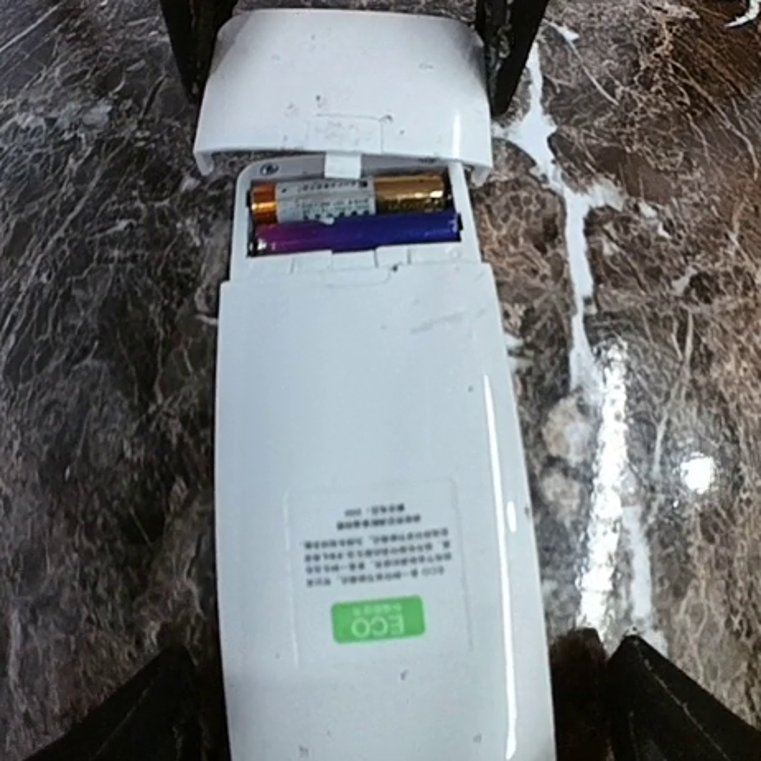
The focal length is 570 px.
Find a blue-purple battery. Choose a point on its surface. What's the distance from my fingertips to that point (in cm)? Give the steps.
Where the fingertips would meet: at (406, 677), depth ≈ 9.2 cm
Blue-purple battery: at (350, 234), depth ≈ 11.0 cm
Ahead = object depth − fingertip depth = 11.0 − 9.2 = 1.8 cm
Right of the fingertips ≈ -1.1 cm
Down from the fingertips ≈ -8.3 cm
Straight-line distance = √(ahead² + right² + down²) = √(1.8² + (-1.1)² + (-8.3)²) = 8.6 cm
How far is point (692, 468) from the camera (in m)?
0.112
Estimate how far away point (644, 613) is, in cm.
10.1
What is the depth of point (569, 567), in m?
0.105
